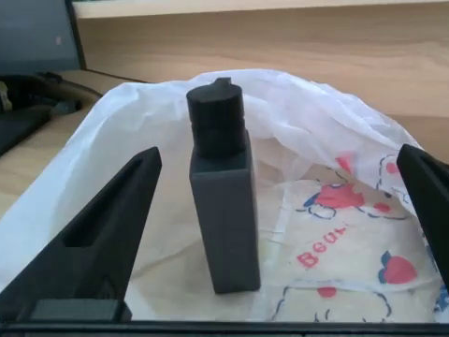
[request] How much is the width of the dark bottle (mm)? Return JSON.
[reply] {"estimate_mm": 34}
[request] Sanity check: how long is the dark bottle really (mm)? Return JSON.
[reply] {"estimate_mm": 141}
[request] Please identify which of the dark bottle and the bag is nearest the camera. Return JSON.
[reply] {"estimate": "dark bottle"}
